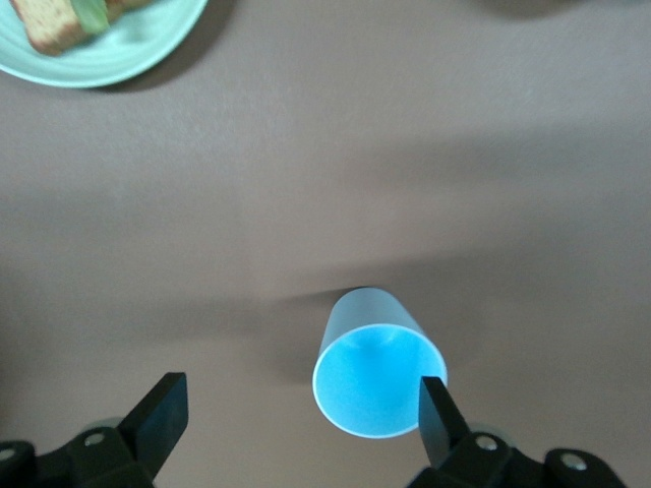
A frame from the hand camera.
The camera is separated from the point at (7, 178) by 28.0 centimetres.
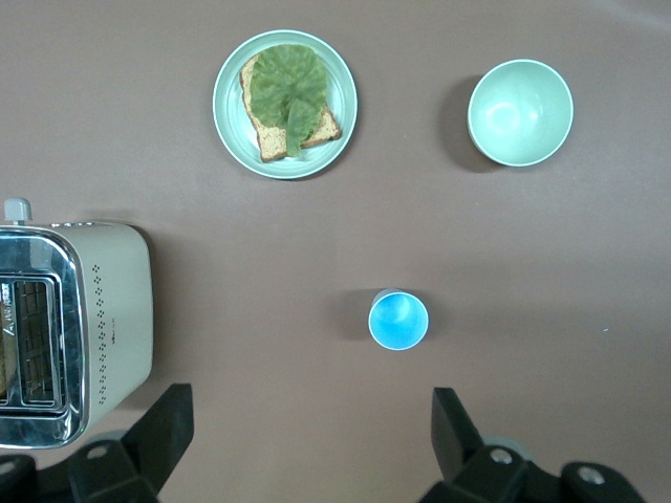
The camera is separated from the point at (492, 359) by 61.6 centimetres.
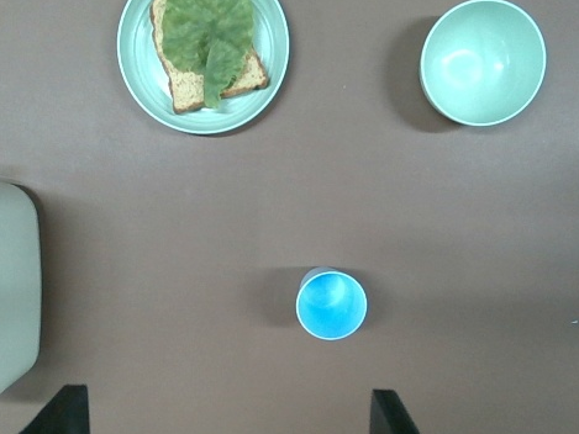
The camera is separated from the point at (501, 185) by 60.4 centimetres.
